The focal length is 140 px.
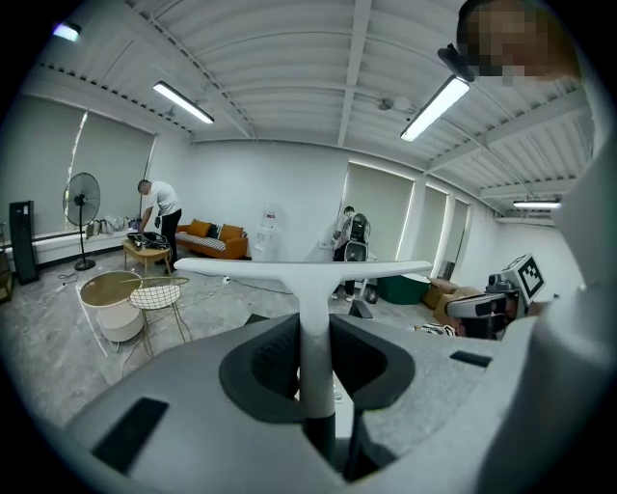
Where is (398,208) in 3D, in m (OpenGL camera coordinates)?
(1.881, 0.765, -2.802)

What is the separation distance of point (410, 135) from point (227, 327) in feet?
9.98

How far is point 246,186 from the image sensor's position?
2.80 m

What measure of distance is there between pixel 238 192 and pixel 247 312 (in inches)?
96.13

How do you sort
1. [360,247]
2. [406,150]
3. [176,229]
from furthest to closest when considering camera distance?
[176,229] → [406,150] → [360,247]

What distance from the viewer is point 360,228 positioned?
192.8cm

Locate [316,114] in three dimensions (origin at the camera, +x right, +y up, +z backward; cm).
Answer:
(9.1, 203.9, -182.6)

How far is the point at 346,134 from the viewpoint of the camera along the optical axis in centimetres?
221.7

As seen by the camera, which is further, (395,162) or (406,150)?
(395,162)

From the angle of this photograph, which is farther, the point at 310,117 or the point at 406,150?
the point at 406,150

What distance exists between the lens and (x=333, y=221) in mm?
2806

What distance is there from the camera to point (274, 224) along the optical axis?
8.882 feet

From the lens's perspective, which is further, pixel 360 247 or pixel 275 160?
pixel 275 160

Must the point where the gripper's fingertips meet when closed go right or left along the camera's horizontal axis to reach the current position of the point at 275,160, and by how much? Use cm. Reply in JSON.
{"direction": "left", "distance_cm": 73.7}

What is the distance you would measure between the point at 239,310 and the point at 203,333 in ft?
1.65

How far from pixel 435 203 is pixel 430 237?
2.624 ft

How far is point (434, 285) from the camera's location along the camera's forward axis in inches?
89.37

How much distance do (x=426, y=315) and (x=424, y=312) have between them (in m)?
0.13

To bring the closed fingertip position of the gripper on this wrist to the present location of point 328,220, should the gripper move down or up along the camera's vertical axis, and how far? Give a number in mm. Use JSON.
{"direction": "up", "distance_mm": 525}

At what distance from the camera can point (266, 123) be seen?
2.23 meters

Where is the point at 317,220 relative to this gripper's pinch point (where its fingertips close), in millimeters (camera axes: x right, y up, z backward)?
(126, 524, -2703)

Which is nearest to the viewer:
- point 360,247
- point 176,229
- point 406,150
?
point 360,247

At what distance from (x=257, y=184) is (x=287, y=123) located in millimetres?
1332

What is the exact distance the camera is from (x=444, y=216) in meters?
2.63

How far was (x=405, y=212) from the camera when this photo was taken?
2.81 m

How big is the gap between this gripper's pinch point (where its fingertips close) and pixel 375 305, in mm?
2525

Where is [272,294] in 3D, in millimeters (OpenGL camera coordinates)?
(-555, -726, -1999)
